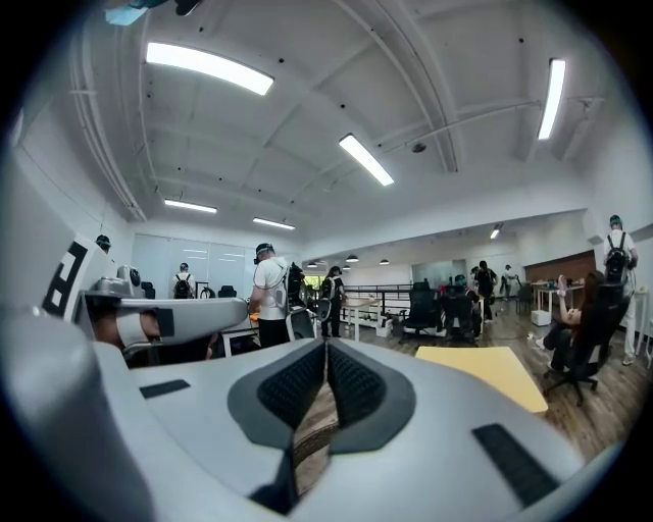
Does the spot at pixel (411, 161) appear deeper in the image than the spot at pixel (194, 255)?
Answer:
no
Let me check the distance from the spot at pixel (247, 231) to the spot at pixel (373, 169).
Answer:
421 centimeters
The spot at pixel (247, 231) closer than 880 centimeters to the lens?
Answer:
yes
Camera distance of the spot at pixel (373, 169)?
Answer:
202 centimeters
i need the depth for the spot at pixel (347, 218)
Answer:
448 centimeters
